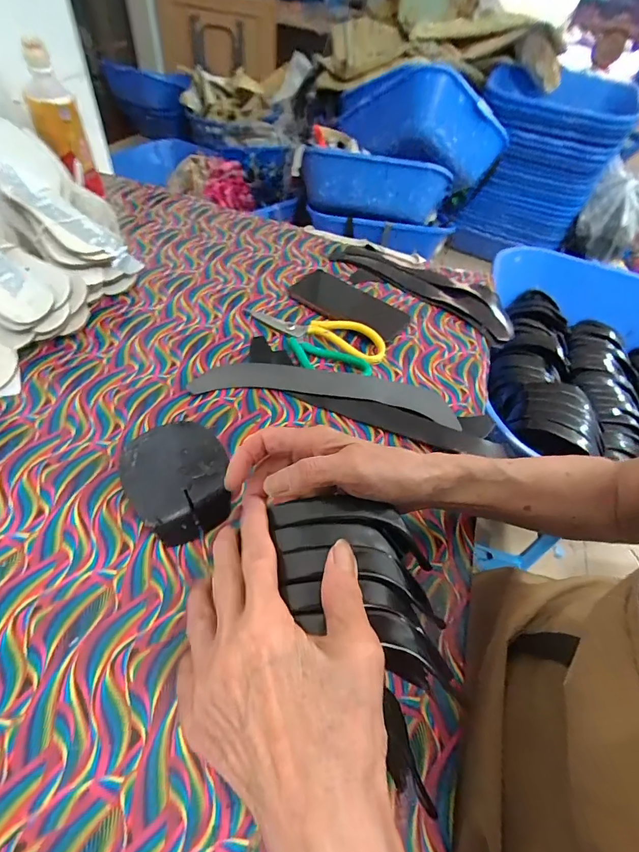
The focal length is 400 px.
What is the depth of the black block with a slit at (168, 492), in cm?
35.9
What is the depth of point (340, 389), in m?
0.44
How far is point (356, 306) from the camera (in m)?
0.56
